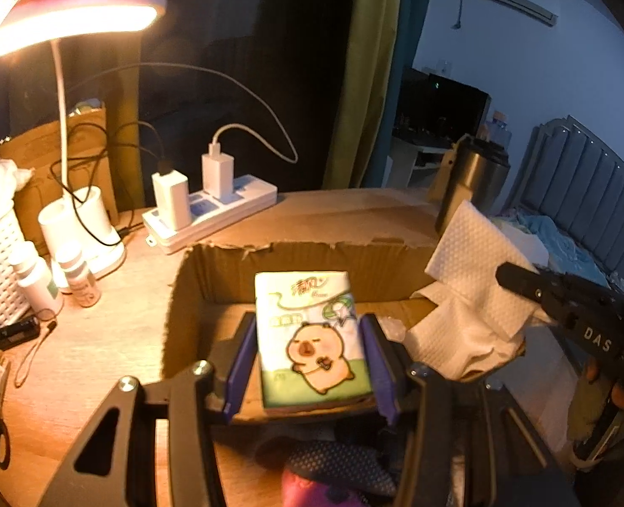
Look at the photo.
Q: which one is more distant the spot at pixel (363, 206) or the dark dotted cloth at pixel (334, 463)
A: The spot at pixel (363, 206).
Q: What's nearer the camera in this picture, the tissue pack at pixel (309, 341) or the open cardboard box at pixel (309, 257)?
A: The tissue pack.
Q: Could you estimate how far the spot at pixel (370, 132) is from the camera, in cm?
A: ~87 cm.
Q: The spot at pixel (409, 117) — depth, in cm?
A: ~136 cm.
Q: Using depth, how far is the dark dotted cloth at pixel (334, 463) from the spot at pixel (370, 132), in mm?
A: ~971 mm.
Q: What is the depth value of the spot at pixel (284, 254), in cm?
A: ~20 cm.
